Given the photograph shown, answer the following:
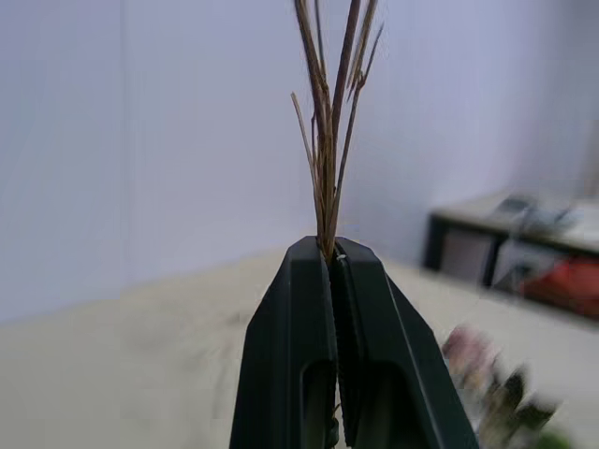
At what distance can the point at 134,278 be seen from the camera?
628mm

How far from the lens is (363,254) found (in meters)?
0.080

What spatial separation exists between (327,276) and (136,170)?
0.573 metres

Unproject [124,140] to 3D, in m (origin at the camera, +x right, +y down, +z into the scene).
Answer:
(-0.259, -0.128, 0.550)

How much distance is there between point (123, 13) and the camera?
502 mm

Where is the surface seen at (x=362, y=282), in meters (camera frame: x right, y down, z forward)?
(0.012, 0.011, 0.071)

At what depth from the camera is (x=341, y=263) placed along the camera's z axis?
78 mm

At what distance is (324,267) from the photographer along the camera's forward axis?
0.246ft

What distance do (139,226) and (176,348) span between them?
0.247m

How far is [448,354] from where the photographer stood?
1.212 ft

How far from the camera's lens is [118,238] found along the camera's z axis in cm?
59.1

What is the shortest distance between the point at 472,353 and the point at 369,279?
1.130ft

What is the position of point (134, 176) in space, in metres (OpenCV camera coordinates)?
(-0.256, -0.078, 0.576)

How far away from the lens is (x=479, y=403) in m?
0.329

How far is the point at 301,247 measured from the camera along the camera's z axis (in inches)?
3.27

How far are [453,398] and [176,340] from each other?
0.457 meters
